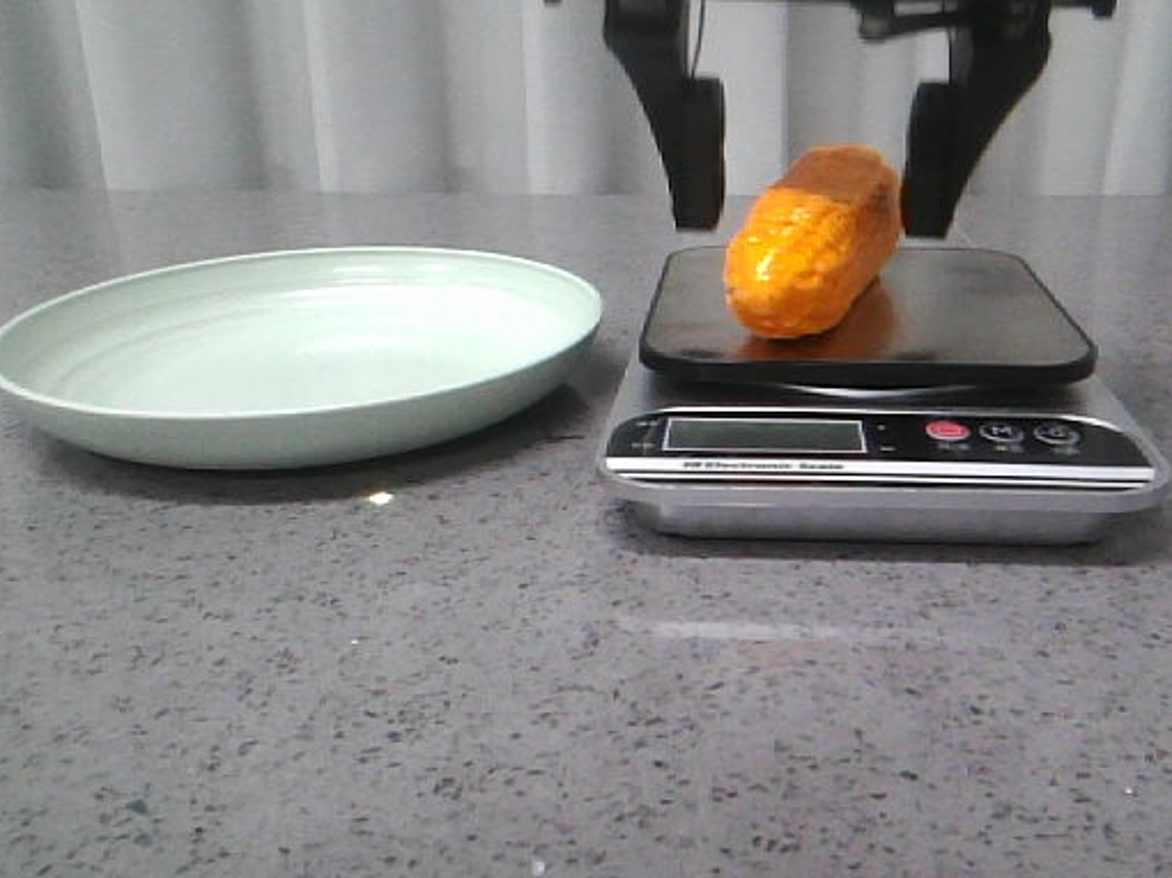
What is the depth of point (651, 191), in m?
0.84
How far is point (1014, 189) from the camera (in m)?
0.82
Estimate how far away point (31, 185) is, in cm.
80.0
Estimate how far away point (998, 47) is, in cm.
31.3
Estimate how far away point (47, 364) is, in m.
0.39
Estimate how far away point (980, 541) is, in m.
0.29
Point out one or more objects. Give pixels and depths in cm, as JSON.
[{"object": "pale green plate", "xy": [173, 366], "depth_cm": 42.5}]
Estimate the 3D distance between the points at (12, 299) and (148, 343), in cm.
48.2
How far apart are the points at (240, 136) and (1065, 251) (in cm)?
60.0
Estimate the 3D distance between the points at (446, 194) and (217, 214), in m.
0.16
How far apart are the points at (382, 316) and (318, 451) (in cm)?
17.2
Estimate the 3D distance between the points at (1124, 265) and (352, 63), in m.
0.53
